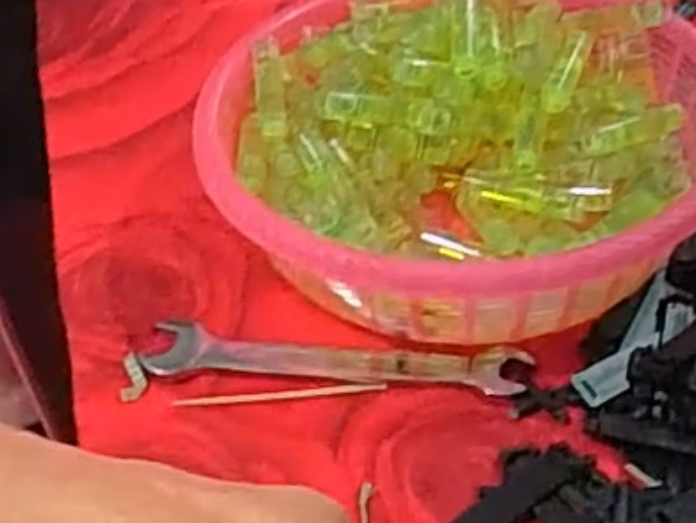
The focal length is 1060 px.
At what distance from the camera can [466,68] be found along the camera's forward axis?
1.182 ft

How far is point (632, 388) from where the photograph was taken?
307 millimetres

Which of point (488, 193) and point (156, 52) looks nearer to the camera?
point (488, 193)

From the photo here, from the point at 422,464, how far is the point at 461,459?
0.037 ft

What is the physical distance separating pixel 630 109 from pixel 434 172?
7.2 centimetres

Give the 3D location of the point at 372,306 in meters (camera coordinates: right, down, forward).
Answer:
(0.007, 0.013, 0.317)

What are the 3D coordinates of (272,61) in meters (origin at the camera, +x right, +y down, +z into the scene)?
(-0.027, -0.071, 0.373)

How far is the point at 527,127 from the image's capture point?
14.46 inches

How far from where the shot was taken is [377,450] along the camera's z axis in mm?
304

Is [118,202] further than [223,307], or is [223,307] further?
[118,202]

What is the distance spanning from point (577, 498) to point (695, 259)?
0.09 meters

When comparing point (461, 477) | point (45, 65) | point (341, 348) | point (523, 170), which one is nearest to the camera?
point (461, 477)

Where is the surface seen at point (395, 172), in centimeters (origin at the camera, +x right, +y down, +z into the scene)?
(1.6, -3.0, 35.6)

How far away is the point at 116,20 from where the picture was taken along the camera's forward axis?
1.549 ft

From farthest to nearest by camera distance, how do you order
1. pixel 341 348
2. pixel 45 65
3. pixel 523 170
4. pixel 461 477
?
pixel 45 65 > pixel 523 170 > pixel 341 348 > pixel 461 477

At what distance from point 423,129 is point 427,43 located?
0.03 metres

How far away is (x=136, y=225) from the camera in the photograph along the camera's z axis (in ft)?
1.22

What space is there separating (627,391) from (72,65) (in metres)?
0.27

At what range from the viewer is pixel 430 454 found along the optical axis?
30.1cm

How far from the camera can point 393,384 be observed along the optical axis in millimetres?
320

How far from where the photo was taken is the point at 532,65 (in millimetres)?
363

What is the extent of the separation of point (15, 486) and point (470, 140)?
23.9 centimetres
